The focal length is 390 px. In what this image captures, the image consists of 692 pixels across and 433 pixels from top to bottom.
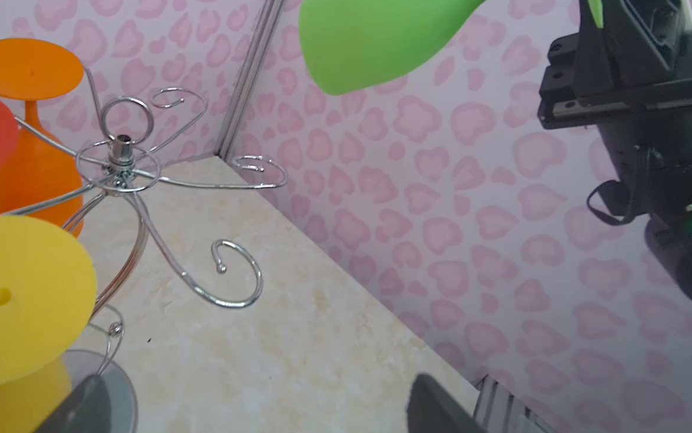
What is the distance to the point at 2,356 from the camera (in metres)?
0.13

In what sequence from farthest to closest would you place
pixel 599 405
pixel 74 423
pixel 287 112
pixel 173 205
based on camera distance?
pixel 287 112, pixel 599 405, pixel 173 205, pixel 74 423

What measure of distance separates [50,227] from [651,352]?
83.8 centimetres

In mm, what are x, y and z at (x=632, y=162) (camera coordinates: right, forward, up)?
(197, 334, 39)

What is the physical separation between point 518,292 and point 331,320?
332 mm

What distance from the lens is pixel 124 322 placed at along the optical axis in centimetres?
50.5

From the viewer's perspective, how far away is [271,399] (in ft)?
1.82

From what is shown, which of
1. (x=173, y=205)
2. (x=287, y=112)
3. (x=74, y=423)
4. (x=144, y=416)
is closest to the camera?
(x=74, y=423)

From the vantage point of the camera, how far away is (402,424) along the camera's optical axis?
2.137ft

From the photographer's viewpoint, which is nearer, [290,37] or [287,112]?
[290,37]

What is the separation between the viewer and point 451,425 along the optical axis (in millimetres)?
84

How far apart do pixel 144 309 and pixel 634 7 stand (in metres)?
0.59

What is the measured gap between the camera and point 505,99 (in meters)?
0.73

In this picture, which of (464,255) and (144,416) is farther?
(464,255)

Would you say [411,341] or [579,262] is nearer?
[579,262]

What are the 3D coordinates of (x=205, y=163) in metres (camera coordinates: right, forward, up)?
(-0.334, 0.879, 0.115)

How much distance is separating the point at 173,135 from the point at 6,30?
0.40 meters

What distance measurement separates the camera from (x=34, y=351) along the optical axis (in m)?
0.14

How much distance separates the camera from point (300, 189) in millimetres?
933

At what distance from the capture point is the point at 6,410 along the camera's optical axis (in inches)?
6.93

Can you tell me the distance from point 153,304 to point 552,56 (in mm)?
542

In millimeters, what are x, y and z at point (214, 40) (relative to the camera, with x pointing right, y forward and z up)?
(-269, 747, 339)

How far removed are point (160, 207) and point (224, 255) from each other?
0.503 feet
